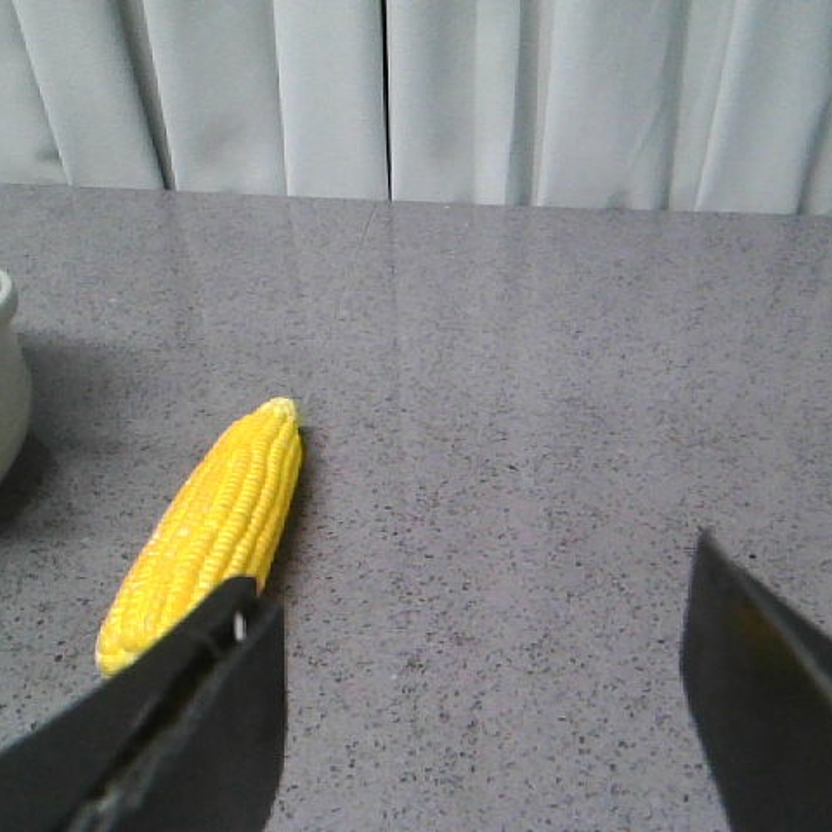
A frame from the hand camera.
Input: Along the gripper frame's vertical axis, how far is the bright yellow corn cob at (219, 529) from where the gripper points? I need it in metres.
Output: down 0.103
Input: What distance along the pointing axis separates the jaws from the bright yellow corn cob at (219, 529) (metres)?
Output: 0.211
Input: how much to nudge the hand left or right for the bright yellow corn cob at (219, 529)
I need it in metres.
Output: left 0.104
